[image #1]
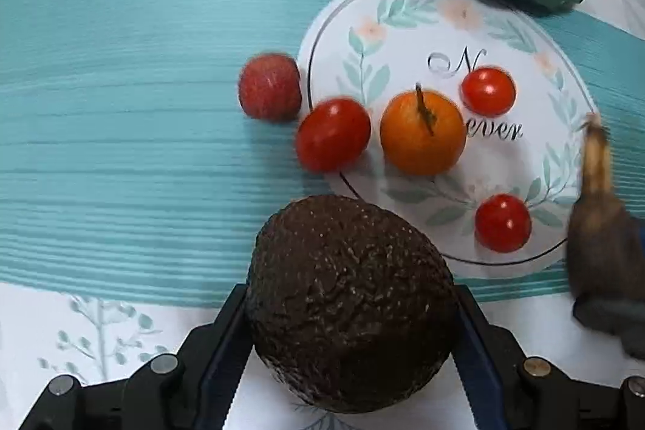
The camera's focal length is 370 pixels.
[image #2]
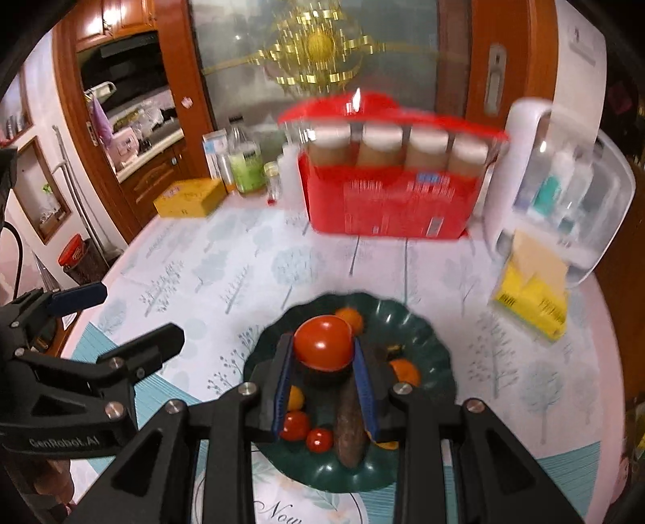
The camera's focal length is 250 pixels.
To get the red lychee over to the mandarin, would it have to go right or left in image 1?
right
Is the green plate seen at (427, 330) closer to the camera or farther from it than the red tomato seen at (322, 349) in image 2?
farther
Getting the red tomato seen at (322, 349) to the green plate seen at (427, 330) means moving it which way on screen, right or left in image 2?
right
